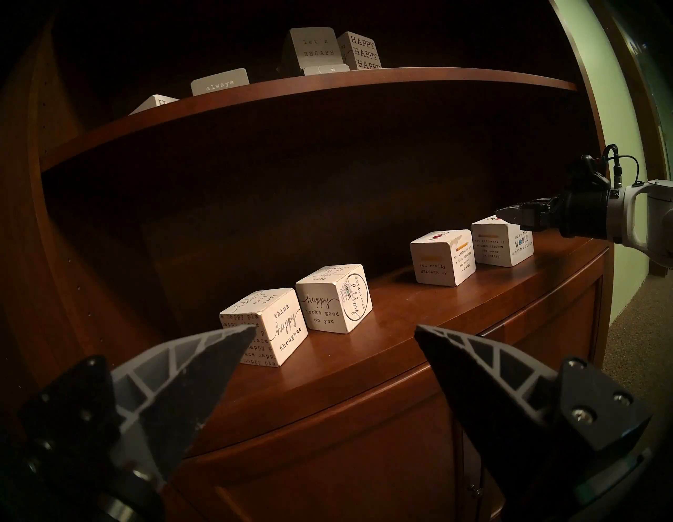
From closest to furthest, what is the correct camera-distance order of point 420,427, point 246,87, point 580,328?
point 246,87 < point 420,427 < point 580,328

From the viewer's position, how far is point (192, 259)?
483 millimetres

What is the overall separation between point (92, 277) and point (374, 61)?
0.543 m

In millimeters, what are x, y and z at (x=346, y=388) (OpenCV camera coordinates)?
(13, 144, 277)

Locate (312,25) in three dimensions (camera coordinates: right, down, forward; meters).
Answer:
(-0.043, -0.460, 0.435)

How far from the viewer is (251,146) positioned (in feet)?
1.213

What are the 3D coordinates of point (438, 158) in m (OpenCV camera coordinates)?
(0.257, -0.248, 0.607)

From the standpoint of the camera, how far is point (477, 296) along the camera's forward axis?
34.3 cm

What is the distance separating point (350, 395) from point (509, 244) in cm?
34.4

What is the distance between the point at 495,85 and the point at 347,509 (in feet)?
2.161

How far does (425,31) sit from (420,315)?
68.0 cm

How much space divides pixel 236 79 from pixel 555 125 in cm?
64.5

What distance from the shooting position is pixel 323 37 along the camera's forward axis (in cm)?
36.0

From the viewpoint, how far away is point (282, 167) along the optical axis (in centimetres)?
50.8

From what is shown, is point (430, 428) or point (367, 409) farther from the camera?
point (430, 428)

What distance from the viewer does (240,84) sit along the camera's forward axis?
30.5 centimetres

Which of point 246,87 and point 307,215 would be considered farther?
point 307,215

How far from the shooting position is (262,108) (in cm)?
24.9

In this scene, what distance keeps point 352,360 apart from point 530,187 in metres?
0.632

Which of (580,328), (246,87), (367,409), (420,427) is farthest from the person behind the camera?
(580,328)

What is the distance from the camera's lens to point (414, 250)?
0.436 meters

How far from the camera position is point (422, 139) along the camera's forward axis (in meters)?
0.587
